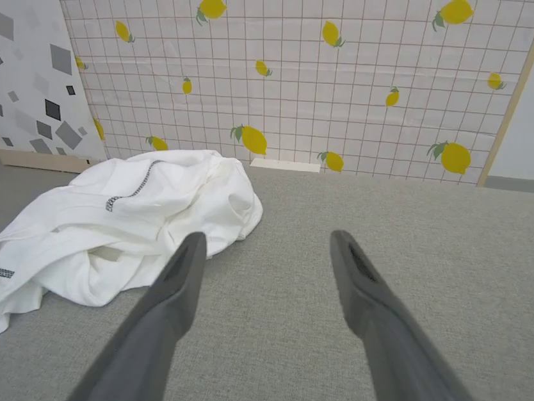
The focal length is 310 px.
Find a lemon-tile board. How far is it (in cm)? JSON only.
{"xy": [360, 87], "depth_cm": 83.0}
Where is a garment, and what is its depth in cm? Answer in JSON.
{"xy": [87, 245], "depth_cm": 27.1}
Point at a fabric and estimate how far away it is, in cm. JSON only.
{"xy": [525, 273], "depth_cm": 28.1}
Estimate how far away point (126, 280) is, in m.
0.276
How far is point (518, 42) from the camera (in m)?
0.693
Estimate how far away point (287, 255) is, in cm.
30.8
